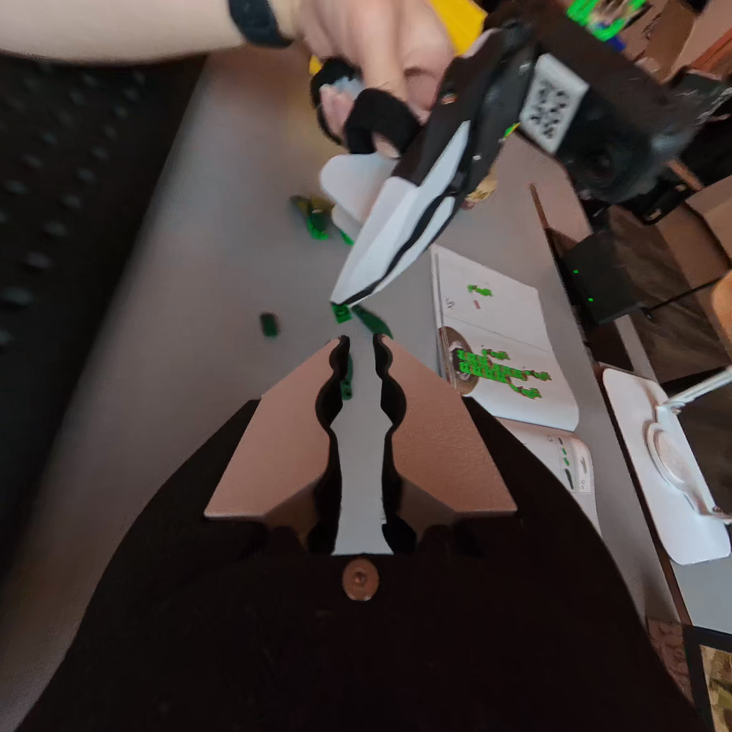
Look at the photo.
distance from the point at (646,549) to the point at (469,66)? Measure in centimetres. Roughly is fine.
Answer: It comes to 44 centimetres.
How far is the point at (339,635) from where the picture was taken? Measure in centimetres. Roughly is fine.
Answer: The point at (339,635) sits about 4 centimetres away.
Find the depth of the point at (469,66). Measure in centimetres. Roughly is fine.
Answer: Looks like 13 centimetres.
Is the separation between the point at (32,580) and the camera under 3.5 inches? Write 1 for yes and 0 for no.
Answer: 0
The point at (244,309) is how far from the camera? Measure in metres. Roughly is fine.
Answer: I'd say 0.22 metres.
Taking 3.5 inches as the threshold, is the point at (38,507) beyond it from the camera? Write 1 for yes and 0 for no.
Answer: 1
